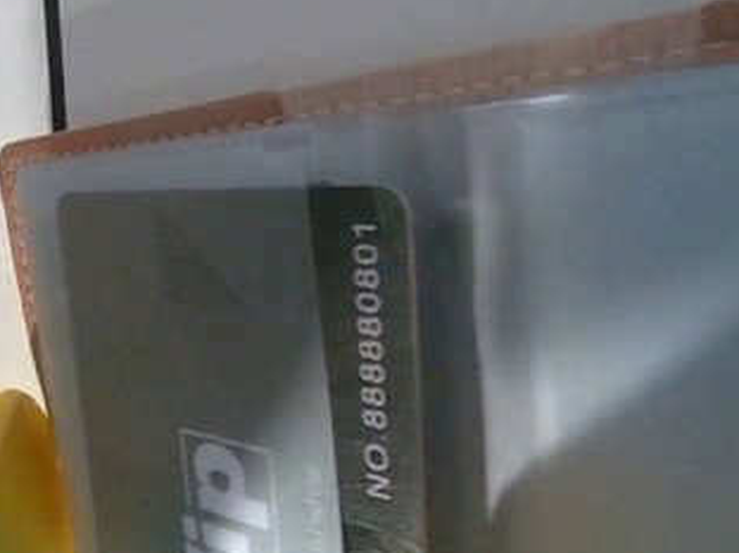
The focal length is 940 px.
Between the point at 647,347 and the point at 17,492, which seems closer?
the point at 647,347

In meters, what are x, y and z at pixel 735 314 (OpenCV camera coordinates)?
(0.026, 0.003, 0.071)

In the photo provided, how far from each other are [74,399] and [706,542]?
83mm

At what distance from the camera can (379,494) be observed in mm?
95

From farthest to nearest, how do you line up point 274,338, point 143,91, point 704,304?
point 143,91 > point 274,338 > point 704,304

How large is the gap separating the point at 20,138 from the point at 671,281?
0.344 feet

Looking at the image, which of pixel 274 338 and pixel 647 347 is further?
pixel 274 338

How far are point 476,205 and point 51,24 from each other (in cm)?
7.9

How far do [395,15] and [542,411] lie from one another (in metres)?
0.04

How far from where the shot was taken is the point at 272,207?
0.10 m

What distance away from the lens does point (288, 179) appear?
95 mm

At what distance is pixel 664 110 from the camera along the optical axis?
73mm

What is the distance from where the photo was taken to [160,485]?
116 millimetres

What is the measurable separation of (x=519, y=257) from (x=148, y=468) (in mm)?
60

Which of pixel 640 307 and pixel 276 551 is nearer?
pixel 640 307

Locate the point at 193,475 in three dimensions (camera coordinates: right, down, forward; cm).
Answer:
(-2.1, 2.4, 11.2)

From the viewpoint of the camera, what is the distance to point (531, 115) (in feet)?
0.26

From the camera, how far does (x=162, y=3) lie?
0.12 meters

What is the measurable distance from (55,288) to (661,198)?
8.2cm

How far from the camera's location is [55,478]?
0.13 meters

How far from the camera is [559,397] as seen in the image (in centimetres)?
8.2

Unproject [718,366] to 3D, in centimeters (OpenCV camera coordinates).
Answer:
(2.6, 0.7, 7.3)

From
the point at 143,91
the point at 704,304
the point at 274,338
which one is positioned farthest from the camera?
the point at 143,91
